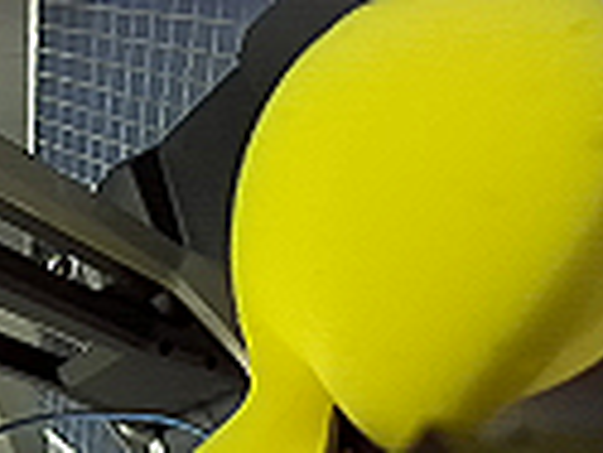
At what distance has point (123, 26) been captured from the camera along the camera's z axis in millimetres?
835

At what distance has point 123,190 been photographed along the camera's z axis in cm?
50.9

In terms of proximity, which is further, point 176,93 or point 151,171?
point 176,93

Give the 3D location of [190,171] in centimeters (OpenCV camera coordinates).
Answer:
(-13.3, -6.6, 50.5)

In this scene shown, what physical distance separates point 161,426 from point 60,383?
0.281ft

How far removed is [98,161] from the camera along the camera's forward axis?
0.932 meters

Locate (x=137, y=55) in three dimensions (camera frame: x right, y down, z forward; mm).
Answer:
(-322, -336, 827)

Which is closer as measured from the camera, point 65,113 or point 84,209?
point 84,209

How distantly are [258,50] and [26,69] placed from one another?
0.898 meters

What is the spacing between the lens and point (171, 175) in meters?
0.524

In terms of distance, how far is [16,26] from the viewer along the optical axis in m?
0.957

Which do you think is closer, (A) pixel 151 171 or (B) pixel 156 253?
(B) pixel 156 253

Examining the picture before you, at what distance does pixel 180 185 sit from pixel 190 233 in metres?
0.061

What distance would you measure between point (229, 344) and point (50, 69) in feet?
3.232

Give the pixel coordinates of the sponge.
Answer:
(451, 204)

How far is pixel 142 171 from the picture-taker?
51.1 cm

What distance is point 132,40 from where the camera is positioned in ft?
2.714

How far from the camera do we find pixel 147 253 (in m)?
0.258
